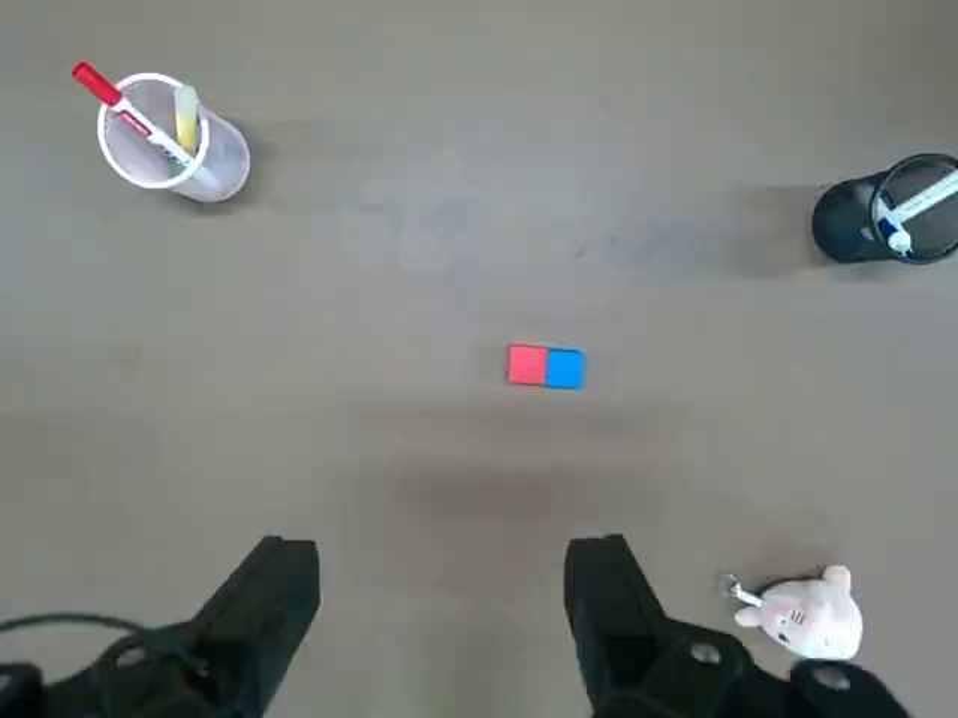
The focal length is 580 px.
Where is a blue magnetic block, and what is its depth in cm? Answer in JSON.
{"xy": [566, 362], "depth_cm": 55.0}
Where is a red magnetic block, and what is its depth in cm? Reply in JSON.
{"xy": [527, 359], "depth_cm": 55.0}
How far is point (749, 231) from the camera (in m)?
0.57
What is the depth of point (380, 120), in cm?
55.6
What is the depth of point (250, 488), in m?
0.60
